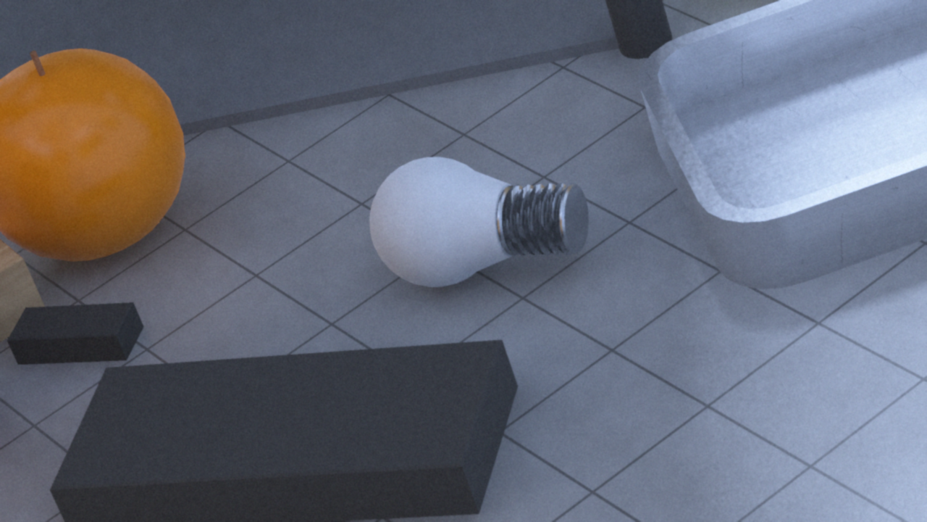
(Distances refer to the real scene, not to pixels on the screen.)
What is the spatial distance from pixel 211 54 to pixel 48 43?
3.44 inches

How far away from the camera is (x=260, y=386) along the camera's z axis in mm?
1065

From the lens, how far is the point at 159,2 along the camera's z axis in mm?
1332

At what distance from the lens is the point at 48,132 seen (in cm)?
114.8

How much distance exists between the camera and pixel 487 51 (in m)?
1.229

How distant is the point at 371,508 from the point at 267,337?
12.3cm

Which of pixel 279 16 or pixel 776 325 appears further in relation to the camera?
pixel 279 16

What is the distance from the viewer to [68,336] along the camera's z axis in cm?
113.9

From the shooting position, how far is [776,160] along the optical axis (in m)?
1.122

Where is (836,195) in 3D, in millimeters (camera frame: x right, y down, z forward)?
(127, -22, 1051)

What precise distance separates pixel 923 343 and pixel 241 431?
0.762 ft

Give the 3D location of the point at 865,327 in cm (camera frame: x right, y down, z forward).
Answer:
(13.6, 2.2, 103.8)

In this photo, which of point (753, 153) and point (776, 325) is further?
point (753, 153)

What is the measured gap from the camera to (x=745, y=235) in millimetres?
1056

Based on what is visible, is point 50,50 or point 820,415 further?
point 50,50

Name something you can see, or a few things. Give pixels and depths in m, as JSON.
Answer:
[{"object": "block", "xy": [75, 333], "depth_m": 1.139}]

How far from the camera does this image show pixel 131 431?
1065mm

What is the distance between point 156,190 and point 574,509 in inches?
9.75
